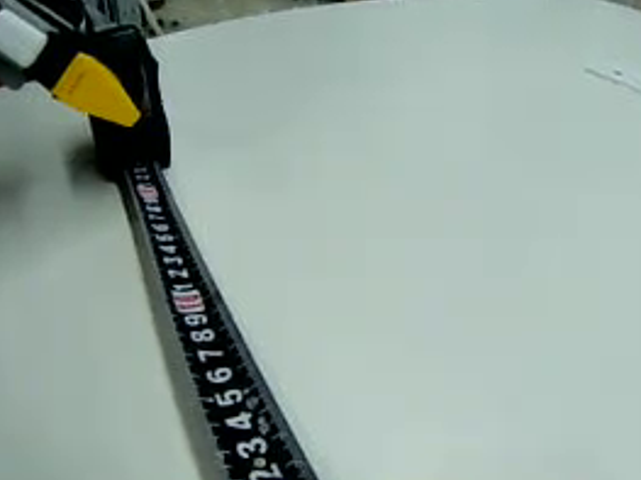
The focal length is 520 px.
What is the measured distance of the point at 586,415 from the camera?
0.470 ft

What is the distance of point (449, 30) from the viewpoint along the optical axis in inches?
22.57

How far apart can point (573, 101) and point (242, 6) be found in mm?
4705

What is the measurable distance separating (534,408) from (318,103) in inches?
11.05

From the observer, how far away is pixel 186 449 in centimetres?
14.3

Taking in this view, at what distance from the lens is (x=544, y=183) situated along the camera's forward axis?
263mm

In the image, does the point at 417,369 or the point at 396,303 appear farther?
the point at 396,303

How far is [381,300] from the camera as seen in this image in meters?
0.195

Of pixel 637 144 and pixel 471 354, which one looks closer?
pixel 471 354

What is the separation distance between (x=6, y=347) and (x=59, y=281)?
44 mm

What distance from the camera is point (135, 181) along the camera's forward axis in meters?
0.270

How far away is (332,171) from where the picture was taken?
28.1cm

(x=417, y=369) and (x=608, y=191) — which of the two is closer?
(x=417, y=369)

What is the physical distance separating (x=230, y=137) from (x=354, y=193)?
0.370 ft

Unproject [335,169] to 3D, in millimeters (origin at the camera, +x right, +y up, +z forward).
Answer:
(8, 39, 285)

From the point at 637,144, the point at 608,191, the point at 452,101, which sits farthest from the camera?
the point at 452,101

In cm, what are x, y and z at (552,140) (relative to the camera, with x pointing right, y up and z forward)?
(15.2, 6.6, 30.9)

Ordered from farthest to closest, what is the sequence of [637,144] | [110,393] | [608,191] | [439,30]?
1. [439,30]
2. [637,144]
3. [608,191]
4. [110,393]

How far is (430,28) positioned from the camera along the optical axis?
0.581m

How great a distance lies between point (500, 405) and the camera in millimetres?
151

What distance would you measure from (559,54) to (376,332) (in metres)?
0.451

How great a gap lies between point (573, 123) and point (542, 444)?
0.882 ft

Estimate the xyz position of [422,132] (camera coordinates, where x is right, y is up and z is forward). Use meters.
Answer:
(0.066, 0.069, 0.320)
